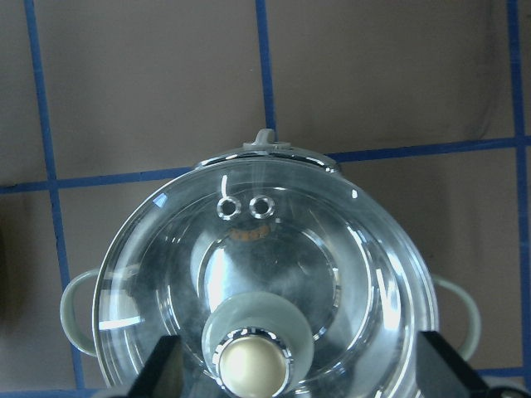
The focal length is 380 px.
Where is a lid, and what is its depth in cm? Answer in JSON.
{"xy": [250, 238], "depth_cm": 29.0}
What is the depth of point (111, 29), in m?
0.396
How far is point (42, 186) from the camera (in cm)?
41.6
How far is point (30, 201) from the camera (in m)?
0.418
